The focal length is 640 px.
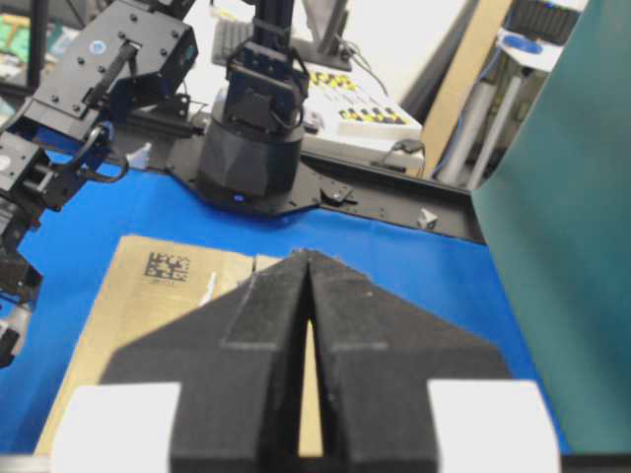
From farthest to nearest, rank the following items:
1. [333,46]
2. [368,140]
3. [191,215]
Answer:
[333,46]
[368,140]
[191,215]

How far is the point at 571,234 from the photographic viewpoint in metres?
0.727

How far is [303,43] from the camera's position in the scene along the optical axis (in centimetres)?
159.4

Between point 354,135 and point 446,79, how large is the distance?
5.449ft

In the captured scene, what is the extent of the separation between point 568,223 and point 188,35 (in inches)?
19.13

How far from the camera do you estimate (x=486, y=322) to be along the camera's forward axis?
734 mm

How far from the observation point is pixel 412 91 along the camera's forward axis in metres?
2.908

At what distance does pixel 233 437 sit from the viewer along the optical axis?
0.208ft

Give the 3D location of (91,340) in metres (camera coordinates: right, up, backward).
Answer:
(-0.137, -0.060, -0.398)

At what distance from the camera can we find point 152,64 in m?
0.459

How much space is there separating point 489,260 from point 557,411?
27.1 centimetres

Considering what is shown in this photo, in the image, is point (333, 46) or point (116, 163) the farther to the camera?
point (333, 46)

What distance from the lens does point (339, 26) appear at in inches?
60.44

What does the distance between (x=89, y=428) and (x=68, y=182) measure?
39.4cm

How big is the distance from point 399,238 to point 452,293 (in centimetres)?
11.4

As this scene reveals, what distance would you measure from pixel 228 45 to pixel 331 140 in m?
0.401

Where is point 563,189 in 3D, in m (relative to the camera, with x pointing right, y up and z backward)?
(0.305, 0.066, -0.775)

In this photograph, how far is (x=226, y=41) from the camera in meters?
1.438

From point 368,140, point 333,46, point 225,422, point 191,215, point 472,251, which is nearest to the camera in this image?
point 225,422

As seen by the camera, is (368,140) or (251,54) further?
(368,140)

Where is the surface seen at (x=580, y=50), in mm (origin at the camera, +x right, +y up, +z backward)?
(352, 254, -838)

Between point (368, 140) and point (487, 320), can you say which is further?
point (368, 140)

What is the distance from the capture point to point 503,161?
988mm
